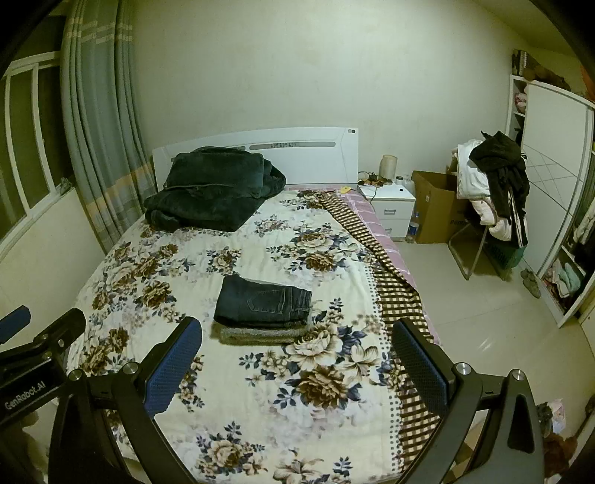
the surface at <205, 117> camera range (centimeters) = 159.1
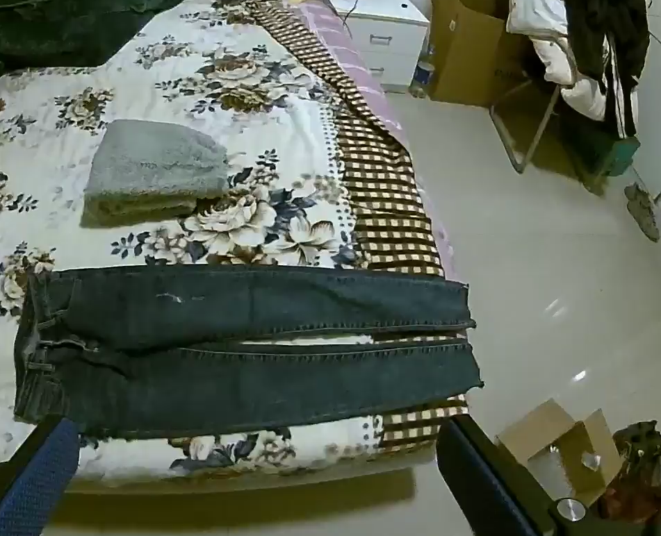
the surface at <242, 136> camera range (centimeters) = 100.2
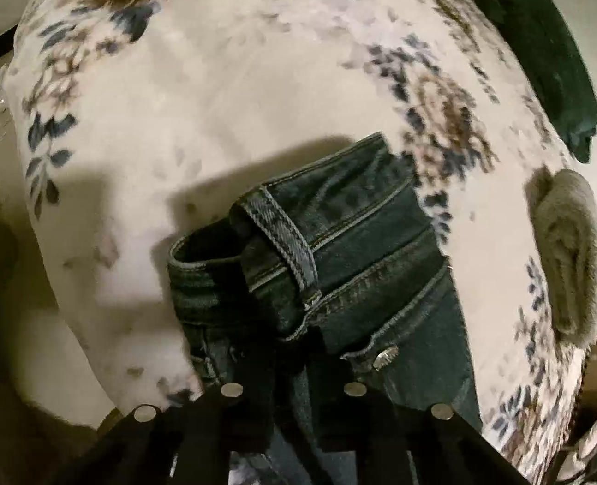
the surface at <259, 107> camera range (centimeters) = 17.3
